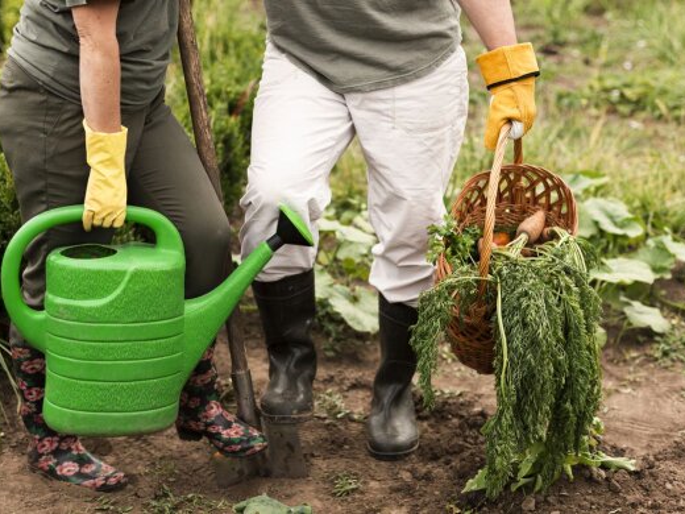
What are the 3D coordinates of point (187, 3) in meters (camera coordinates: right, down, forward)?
(-0.39, -0.65, 2.89)

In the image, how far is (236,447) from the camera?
2.92m

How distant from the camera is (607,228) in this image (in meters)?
4.11

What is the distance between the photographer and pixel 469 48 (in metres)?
6.50

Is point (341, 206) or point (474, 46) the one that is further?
point (474, 46)

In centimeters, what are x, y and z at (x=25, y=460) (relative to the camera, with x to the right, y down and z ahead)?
(-86, 55, 307)

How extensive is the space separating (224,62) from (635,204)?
1802mm

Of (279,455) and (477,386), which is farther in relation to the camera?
(477,386)

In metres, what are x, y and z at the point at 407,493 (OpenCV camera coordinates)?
(0.17, 0.62, 2.99)

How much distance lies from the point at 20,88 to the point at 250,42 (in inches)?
109

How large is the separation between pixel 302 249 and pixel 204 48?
7.67ft

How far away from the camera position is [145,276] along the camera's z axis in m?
2.48

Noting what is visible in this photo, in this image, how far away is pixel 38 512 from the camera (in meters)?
2.83

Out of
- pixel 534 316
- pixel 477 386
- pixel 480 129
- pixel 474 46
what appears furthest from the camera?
pixel 474 46

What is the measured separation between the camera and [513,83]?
2.81 meters

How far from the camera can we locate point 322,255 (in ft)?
13.6

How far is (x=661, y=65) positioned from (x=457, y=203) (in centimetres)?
393

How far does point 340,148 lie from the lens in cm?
292

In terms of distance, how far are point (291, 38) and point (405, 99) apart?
33 centimetres

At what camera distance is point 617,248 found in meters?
4.20

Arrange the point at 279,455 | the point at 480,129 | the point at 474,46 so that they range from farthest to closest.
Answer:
the point at 474,46 → the point at 480,129 → the point at 279,455

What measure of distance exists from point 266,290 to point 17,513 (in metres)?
0.85

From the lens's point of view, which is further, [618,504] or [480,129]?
[480,129]
